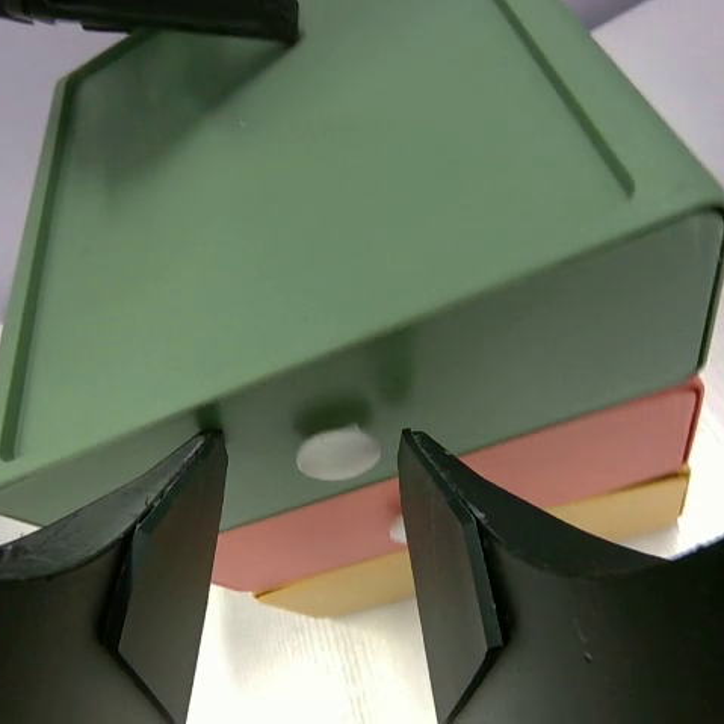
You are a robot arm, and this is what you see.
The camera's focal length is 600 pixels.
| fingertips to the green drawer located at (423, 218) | 6 centimeters |
